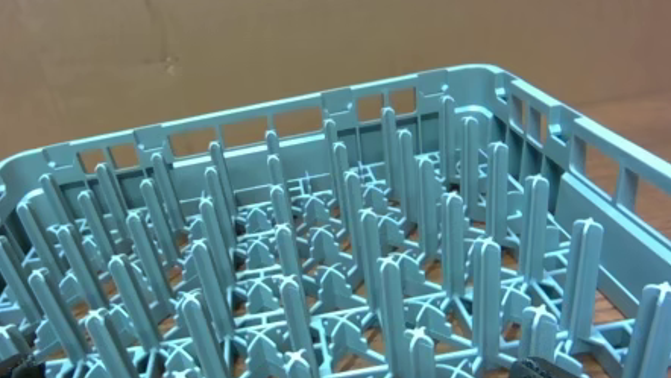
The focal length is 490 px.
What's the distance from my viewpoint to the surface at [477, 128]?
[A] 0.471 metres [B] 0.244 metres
A
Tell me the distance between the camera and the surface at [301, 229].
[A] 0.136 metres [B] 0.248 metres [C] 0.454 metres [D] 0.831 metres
C
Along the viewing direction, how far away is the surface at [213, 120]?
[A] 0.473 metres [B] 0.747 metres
A
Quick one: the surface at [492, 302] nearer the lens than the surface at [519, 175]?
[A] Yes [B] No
A
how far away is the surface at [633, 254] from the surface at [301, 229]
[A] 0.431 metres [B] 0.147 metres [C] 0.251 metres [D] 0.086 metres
C
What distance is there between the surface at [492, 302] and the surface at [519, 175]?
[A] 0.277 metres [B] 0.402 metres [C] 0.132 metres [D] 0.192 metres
D
